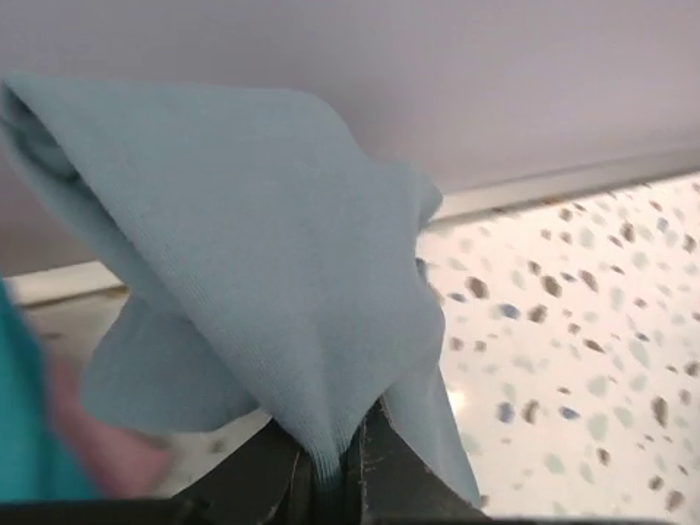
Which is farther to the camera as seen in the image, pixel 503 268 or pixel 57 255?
pixel 503 268

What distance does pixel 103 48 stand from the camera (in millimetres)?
207

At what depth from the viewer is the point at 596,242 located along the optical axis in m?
0.506

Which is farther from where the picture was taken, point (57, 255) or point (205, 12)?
point (57, 255)

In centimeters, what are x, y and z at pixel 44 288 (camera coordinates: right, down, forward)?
(-19.3, 1.7, 36.5)

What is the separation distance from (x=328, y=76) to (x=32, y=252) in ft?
0.653

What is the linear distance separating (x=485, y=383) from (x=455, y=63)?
241 mm

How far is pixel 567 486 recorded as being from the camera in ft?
1.353

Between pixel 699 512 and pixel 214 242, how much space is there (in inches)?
19.36

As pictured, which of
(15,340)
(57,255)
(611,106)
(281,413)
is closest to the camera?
(281,413)

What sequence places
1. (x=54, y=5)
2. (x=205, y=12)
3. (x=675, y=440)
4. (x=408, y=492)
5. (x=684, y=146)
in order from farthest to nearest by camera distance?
1. (x=684, y=146)
2. (x=675, y=440)
3. (x=205, y=12)
4. (x=54, y=5)
5. (x=408, y=492)

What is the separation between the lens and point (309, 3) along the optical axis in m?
0.218

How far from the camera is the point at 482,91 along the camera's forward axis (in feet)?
1.059

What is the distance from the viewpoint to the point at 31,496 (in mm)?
240

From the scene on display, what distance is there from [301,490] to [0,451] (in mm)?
225

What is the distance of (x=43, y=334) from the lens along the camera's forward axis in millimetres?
355

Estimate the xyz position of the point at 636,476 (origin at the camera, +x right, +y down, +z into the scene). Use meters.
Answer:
(0.227, 0.169, 0.431)

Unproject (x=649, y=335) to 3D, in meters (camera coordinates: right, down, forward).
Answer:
(0.263, 0.064, 0.485)

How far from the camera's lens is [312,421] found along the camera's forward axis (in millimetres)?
98

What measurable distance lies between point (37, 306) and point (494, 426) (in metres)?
0.322

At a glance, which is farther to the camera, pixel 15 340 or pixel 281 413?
pixel 15 340

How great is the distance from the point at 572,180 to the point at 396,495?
1.659ft

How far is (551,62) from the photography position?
31.7 cm
